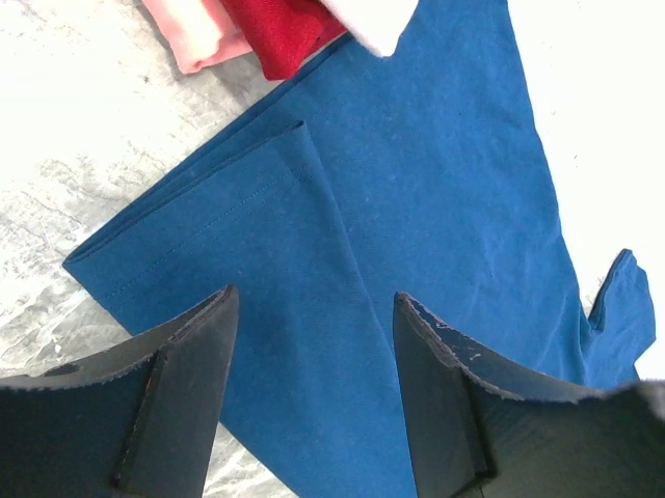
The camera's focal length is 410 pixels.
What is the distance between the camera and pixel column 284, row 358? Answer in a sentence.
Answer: The photo places pixel column 284, row 358 at a depth of 23.1 centimeters.
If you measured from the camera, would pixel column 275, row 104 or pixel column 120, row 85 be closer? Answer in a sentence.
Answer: Comparing pixel column 275, row 104 with pixel column 120, row 85, the nearer to the camera is pixel column 120, row 85.
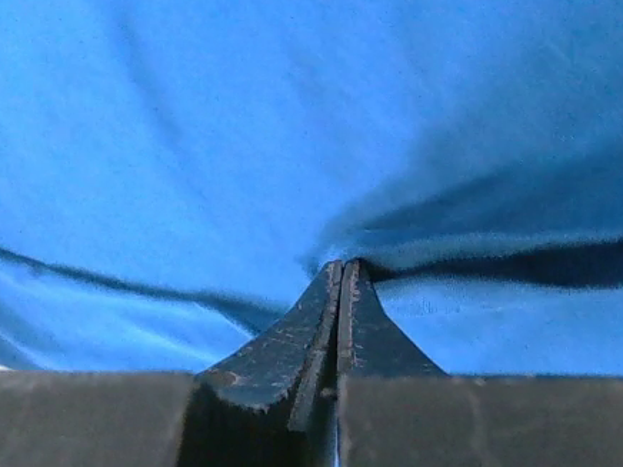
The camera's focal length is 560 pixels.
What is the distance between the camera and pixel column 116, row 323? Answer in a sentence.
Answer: The photo places pixel column 116, row 323 at a depth of 33.9 centimeters.
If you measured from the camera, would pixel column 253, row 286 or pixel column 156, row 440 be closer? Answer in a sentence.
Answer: Comparing pixel column 253, row 286 with pixel column 156, row 440, the nearer to the camera is pixel column 156, row 440.
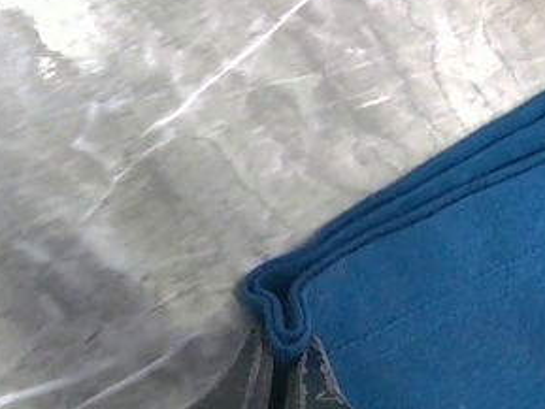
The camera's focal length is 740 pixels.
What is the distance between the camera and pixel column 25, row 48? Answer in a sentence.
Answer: The photo places pixel column 25, row 48 at a depth of 12.9 centimeters.
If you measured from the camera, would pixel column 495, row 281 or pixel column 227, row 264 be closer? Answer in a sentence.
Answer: Comparing pixel column 495, row 281 with pixel column 227, row 264, the nearer to the camera is pixel column 227, row 264.
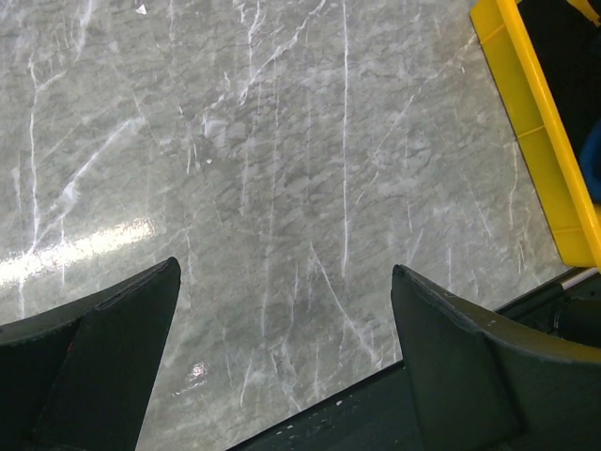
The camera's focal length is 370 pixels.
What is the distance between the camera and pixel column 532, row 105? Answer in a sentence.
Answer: The photo places pixel column 532, row 105 at a depth of 41.5 centimeters.
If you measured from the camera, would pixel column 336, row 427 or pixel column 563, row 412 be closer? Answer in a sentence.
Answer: Comparing pixel column 336, row 427 with pixel column 563, row 412, the nearer to the camera is pixel column 563, row 412.
